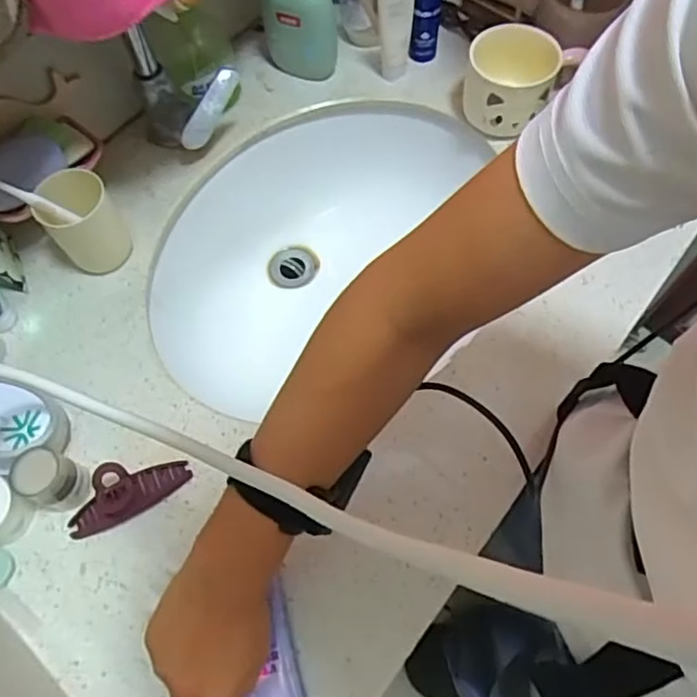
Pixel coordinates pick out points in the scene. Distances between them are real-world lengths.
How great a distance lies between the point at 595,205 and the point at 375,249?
1.943ft

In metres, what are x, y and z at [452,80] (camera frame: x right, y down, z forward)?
(0.126, -0.324, 0.711)

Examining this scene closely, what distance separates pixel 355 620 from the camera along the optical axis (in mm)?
481

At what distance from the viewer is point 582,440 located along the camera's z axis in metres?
0.434

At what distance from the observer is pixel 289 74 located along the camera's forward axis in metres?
0.718

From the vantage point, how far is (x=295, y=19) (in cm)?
64.1

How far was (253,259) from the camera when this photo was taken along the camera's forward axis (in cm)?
83.2

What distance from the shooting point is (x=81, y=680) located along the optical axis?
0.471m

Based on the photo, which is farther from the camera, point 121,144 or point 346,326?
point 121,144

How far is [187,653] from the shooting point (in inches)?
15.75

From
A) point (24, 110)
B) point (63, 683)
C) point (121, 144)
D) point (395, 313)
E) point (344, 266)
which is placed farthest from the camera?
point (344, 266)

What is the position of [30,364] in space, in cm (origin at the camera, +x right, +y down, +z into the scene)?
(-30.5, 1.5, 57.7)

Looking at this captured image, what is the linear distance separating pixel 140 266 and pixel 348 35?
1.288 ft

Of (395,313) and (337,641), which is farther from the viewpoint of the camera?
(337,641)

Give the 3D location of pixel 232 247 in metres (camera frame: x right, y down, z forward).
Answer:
(-0.158, -0.139, 0.812)

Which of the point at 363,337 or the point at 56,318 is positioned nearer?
the point at 363,337

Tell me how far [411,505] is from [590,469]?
159 mm

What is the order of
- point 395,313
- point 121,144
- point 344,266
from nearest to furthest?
point 395,313, point 121,144, point 344,266

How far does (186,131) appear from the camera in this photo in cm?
61.7

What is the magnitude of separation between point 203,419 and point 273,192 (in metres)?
0.329

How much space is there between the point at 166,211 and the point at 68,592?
1.241 ft

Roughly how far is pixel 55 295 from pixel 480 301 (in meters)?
0.479

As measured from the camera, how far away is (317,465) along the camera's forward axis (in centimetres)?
36.1
